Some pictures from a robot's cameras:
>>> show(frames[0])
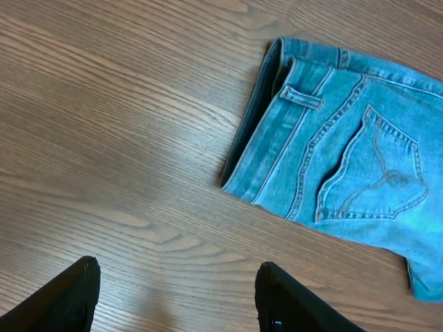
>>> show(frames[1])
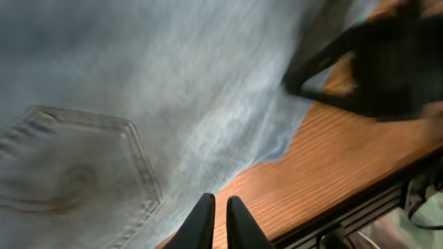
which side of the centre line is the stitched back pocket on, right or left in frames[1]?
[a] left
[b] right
a
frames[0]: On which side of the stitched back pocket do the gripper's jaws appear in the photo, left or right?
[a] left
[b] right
a
